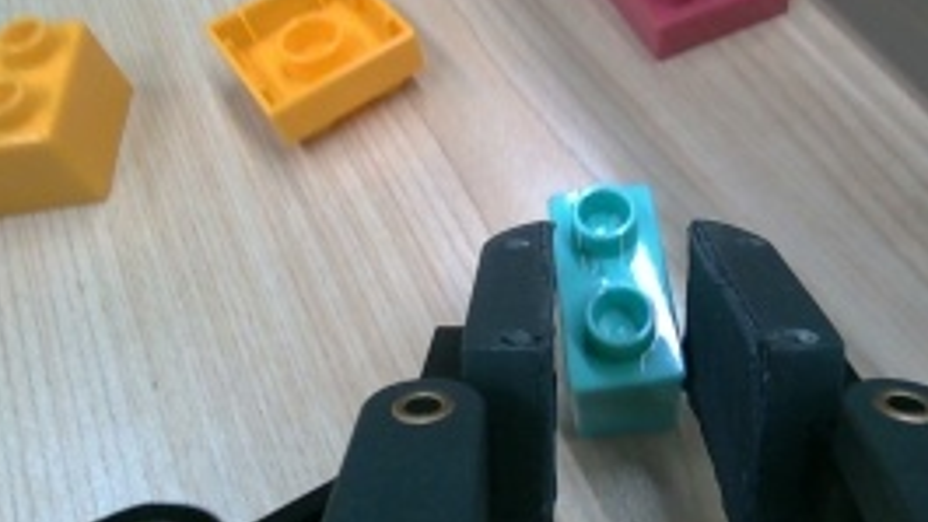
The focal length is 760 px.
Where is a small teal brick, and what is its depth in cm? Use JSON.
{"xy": [625, 359], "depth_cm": 8.8}
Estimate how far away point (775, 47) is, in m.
0.154
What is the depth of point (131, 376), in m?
0.125
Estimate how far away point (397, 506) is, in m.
0.058
